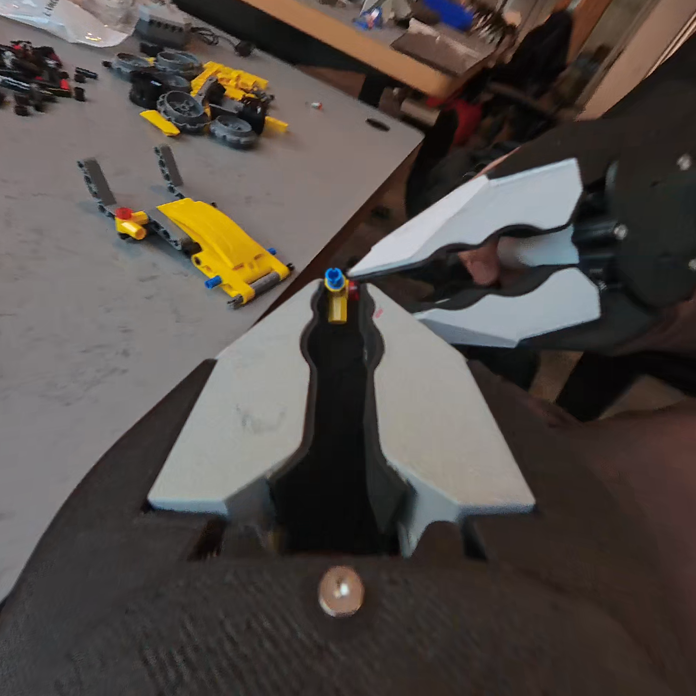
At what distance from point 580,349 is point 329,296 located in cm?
11.0

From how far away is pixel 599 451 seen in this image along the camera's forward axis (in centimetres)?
21.2

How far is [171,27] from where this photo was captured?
0.425m

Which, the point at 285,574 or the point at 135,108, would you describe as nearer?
the point at 285,574

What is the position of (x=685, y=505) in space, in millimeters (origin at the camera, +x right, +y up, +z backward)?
(144, -65, -171)

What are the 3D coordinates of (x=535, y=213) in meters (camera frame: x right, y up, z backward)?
(0.073, 0.054, -0.147)

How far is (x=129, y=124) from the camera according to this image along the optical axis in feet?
0.959

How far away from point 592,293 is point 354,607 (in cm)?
15.8

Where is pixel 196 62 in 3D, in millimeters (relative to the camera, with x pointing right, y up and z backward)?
(-162, 308, -386)

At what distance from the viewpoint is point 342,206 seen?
0.325 meters

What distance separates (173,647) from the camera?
0.048 metres

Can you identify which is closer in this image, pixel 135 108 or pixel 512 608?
pixel 512 608

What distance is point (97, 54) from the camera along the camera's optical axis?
356 mm

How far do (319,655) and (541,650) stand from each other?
26 millimetres

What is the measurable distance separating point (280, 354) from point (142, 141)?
11.22 inches

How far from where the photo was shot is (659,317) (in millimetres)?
168

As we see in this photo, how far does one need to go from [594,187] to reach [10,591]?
24.5 cm

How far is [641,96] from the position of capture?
1001 millimetres

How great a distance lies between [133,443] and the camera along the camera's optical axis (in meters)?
0.075

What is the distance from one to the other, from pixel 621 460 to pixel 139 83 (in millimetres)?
434
